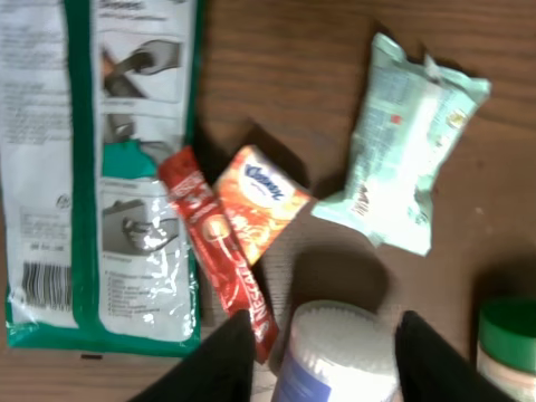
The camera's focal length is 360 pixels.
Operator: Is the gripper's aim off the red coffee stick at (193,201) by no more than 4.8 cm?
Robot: No.
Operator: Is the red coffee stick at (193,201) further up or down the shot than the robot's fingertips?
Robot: Up.
